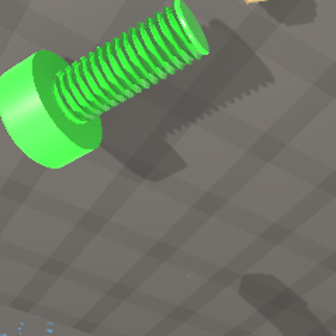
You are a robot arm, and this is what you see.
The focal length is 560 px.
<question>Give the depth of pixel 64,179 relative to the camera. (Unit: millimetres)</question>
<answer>236 millimetres</answer>
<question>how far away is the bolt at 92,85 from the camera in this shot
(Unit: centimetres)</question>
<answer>17.3 centimetres</answer>
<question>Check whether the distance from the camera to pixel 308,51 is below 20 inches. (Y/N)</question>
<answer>Y</answer>
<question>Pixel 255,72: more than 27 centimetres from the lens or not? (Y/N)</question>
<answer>N</answer>
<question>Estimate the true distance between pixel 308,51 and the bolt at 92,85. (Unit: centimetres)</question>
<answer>8.0 centimetres</answer>
